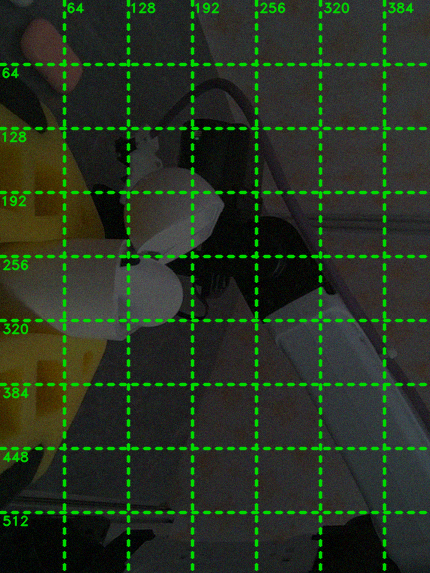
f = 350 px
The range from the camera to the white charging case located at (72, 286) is 64 millimetres.
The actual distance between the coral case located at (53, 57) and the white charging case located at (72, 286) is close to 374 millimetres.
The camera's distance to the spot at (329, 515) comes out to 596 millimetres.
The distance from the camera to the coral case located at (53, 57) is 338 millimetres.
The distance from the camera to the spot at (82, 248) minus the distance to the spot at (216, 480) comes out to -620 millimetres.
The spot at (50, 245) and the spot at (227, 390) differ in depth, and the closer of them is the spot at (50, 245).
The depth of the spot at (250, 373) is 781 millimetres.
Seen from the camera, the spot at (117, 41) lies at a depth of 431 millimetres.
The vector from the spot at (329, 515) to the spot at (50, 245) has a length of 704 millimetres.
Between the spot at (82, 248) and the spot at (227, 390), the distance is 754 millimetres.
